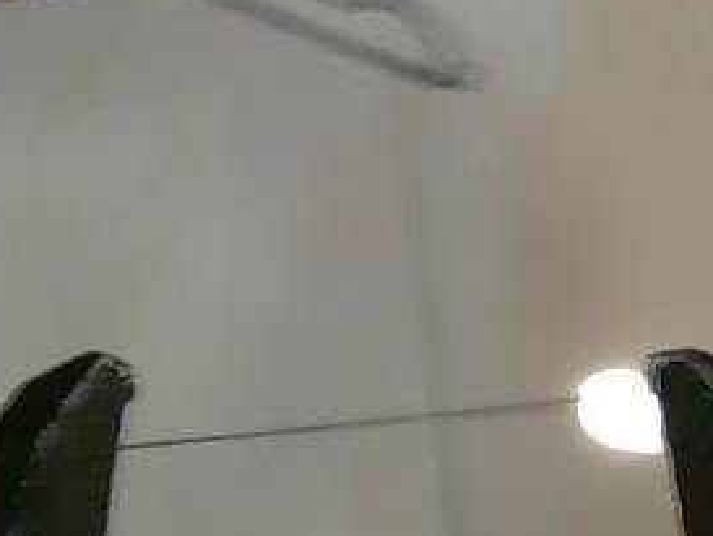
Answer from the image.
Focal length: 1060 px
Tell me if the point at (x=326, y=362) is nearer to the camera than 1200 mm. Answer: yes
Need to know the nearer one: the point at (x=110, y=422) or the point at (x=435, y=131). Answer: point at (x=110, y=422)
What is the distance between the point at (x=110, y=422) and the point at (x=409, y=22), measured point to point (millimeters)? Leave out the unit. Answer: 981
